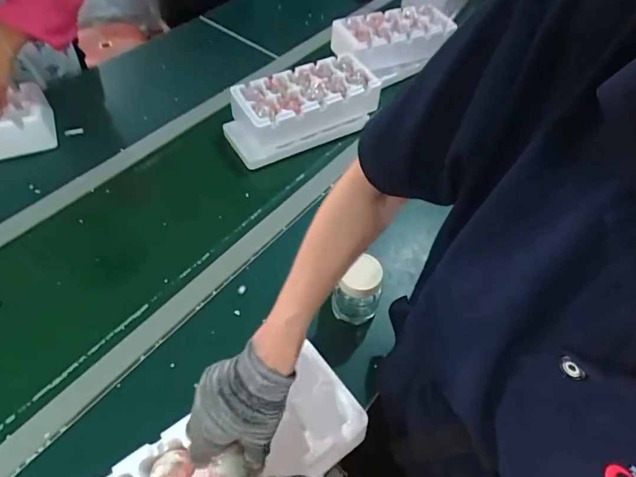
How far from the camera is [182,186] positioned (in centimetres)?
88.8

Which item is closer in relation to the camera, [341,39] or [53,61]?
[53,61]

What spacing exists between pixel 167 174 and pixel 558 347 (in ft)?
2.638

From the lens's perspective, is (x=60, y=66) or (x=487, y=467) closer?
(x=487, y=467)

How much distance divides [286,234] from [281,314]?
0.394 meters

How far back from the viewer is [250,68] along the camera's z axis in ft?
4.177

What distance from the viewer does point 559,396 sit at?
0.223 metres

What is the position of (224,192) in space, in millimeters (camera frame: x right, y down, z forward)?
(-200, -99, 914)

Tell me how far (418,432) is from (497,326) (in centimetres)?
25.1

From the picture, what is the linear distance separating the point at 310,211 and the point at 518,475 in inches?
23.77

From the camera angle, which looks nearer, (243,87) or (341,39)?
(243,87)

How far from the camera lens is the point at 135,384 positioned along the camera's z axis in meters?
0.603

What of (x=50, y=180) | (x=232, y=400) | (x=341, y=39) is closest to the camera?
(x=232, y=400)

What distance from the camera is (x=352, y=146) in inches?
36.69

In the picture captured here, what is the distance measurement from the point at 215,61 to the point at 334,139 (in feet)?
1.710

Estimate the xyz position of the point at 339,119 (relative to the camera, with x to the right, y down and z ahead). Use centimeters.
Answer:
(4.9, -26.0, 92.2)

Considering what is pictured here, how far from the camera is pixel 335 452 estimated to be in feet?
1.540

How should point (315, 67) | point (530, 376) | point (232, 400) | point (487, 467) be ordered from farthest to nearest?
point (315, 67)
point (232, 400)
point (487, 467)
point (530, 376)

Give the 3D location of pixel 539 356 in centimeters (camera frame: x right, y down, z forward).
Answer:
(12.2, 6.5, 22.9)

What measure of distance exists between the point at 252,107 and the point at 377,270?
17.76 inches

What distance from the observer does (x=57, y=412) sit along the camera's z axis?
1.907 ft

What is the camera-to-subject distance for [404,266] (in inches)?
29.32

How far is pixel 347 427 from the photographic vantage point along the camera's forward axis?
47.9 cm
